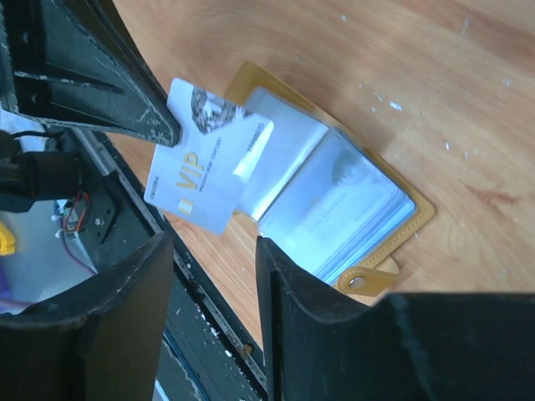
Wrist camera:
> Measure the sideways offset of the card holder near 364,279 from the jaws. Round it.
Probably 0.09 metres to the right.
> What forward advance puts the fingertips level with the card holder near 364,279? Round it.
0.02 metres more.
> Give the along-axis distance from the fingertip plane to the credit card near 202,169. Round it.
0.05 metres in the pointing direction.
> Is my end effector aligned on the credit card near 202,169 inside 0.03 metres? (Y/N)
Y.
